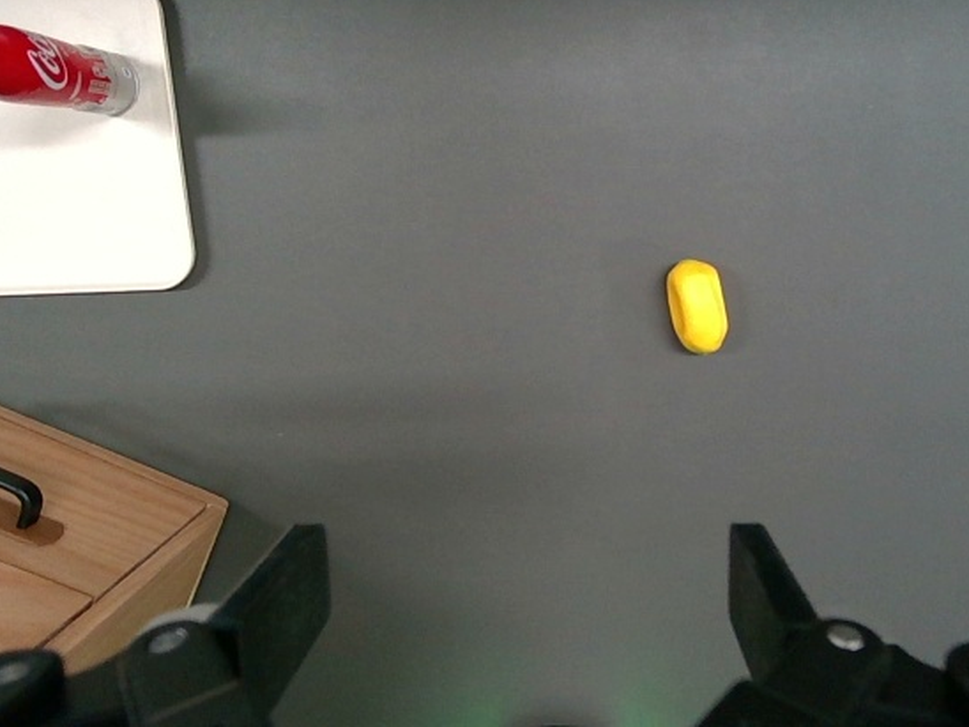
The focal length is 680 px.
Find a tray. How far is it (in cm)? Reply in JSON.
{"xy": [89, 209], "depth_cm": 59.3}
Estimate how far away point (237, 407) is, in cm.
62.8
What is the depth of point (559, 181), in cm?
59.2
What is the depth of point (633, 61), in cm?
57.4
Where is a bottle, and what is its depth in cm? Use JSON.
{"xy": [34, 68], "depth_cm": 46.7}
